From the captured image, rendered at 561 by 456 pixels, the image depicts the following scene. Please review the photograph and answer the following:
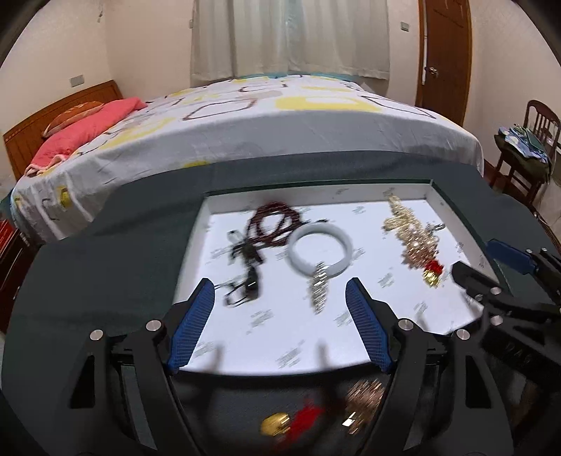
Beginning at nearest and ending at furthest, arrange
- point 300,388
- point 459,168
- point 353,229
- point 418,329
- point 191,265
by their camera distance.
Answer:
point 418,329 < point 300,388 < point 191,265 < point 353,229 < point 459,168

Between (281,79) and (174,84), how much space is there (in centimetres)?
96.6

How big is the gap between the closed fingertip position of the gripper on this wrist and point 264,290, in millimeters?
70

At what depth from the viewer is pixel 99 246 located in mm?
247

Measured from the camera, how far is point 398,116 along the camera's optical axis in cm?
40.6

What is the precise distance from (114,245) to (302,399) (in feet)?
0.997

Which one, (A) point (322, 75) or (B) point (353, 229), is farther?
(A) point (322, 75)

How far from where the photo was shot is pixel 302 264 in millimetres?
206

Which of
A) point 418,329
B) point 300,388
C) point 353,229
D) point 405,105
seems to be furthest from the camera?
point 405,105

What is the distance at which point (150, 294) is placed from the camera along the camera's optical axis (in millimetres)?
192

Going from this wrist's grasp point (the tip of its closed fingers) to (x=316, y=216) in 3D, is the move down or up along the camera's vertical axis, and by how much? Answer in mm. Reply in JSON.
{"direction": "up", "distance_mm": 47}

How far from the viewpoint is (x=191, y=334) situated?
8.0 centimetres

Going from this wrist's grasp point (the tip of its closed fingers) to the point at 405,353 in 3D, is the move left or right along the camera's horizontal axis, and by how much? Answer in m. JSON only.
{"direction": "right", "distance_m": 0.043}

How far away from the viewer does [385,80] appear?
1453mm

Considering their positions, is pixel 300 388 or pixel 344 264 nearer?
pixel 300 388

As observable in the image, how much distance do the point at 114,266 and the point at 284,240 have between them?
226 mm

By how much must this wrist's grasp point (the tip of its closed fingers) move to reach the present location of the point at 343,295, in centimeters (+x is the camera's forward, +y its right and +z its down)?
(5.5, 5.8, 2.8)

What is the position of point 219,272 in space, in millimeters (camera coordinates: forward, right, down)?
(211, -62, 47)

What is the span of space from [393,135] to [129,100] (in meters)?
1.552

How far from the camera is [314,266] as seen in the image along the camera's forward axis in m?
0.204

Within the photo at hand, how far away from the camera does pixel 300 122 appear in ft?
1.378

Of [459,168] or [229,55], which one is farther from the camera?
[229,55]

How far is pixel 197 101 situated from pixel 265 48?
1009 millimetres

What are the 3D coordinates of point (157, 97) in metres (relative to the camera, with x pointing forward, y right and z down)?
(1.468, -1.112, -1.169)

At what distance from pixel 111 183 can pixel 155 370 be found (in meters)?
0.609

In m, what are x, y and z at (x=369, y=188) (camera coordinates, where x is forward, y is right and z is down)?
(0.270, 0.119, -0.050)

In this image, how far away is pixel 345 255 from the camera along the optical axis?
21.2 centimetres
